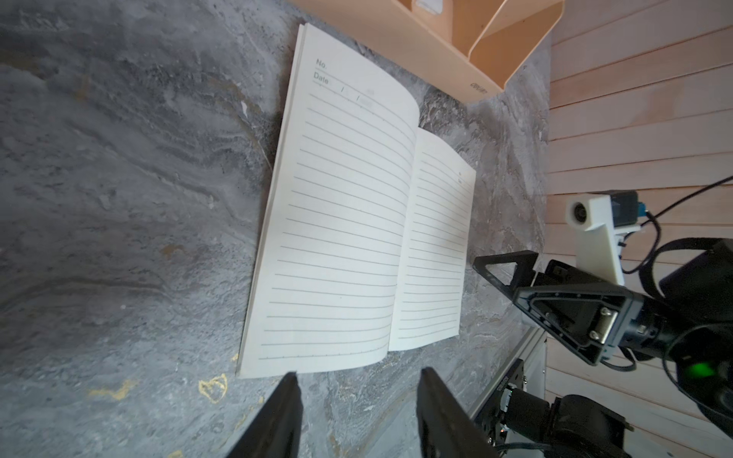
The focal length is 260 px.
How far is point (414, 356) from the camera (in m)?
0.265
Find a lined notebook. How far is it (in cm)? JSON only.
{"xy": [357, 282], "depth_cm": 20.6}
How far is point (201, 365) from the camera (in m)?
0.136
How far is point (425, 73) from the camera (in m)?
0.232
